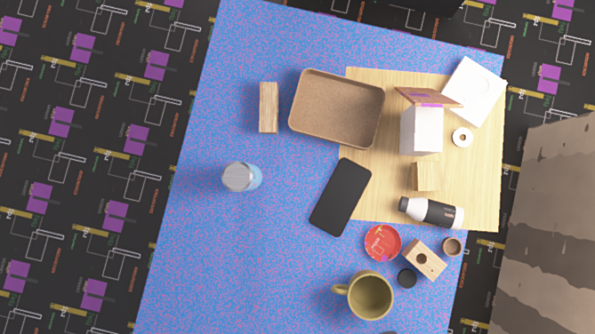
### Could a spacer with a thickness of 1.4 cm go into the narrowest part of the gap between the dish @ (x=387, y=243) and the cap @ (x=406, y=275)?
yes

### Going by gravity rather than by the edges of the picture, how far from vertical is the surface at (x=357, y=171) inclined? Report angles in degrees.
90 deg

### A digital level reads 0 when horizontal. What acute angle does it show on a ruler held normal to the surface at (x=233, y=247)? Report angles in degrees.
90 deg

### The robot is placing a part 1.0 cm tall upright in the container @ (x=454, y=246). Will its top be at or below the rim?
yes

